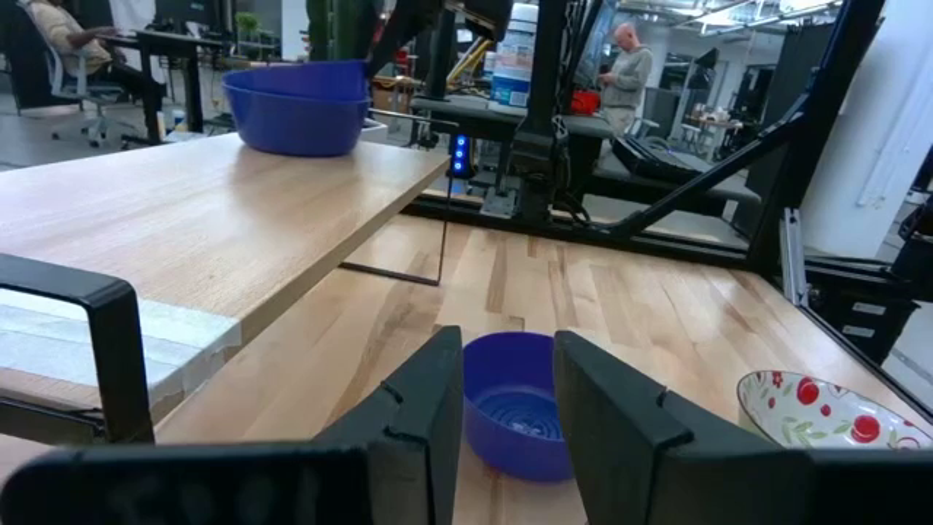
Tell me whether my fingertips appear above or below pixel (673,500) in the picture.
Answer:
Above
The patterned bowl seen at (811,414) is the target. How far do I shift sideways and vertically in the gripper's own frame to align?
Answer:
Right 9.1 inches and down 6.1 inches
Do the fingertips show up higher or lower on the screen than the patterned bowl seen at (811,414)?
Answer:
Higher
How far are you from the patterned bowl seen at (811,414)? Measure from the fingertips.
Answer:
13.0 inches
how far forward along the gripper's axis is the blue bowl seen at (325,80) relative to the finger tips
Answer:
12.7 inches
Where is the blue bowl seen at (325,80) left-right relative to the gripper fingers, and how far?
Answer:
Left 5.2 inches
